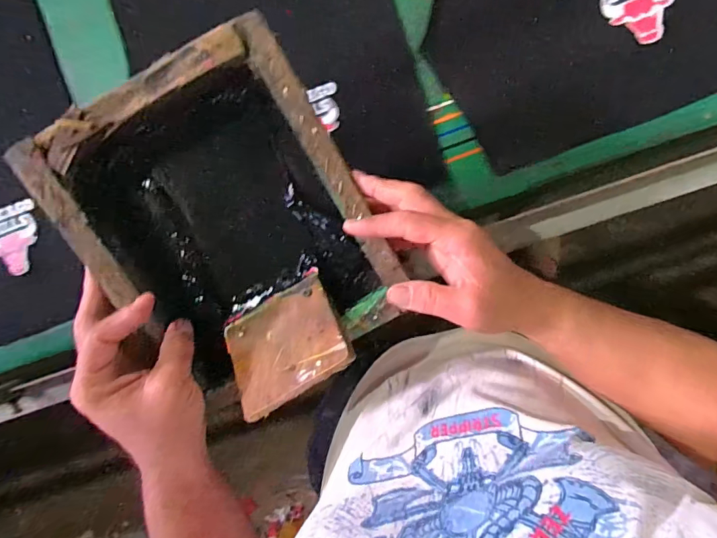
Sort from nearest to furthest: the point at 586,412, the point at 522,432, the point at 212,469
the point at 522,432 < the point at 586,412 < the point at 212,469

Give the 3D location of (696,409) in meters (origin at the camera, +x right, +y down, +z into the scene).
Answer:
(0.258, 0.107, 0.320)

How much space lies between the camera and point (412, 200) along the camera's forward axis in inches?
14.39

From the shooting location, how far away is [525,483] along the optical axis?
276 millimetres

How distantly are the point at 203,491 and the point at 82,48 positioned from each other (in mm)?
554

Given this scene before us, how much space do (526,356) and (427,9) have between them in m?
0.394

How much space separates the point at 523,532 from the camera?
0.246 metres

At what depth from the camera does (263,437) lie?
445mm

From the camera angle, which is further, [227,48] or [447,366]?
[447,366]

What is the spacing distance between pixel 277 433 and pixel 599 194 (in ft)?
1.438

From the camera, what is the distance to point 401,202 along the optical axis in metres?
0.366

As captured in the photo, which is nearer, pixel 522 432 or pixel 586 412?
pixel 522 432

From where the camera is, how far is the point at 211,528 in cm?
41.2

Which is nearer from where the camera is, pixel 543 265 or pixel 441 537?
pixel 441 537

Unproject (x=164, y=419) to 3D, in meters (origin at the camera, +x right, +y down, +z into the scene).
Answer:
(-0.154, 0.121, 0.378)

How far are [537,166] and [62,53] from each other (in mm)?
596

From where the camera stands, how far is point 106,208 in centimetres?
39.1

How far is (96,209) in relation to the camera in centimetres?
38.5

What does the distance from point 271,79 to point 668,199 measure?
0.446 meters

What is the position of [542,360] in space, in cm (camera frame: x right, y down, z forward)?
(17.6, 8.7, 41.3)

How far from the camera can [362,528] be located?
31.2 cm

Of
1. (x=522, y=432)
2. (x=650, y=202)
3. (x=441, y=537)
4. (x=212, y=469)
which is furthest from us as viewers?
(x=650, y=202)

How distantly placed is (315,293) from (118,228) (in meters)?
0.173
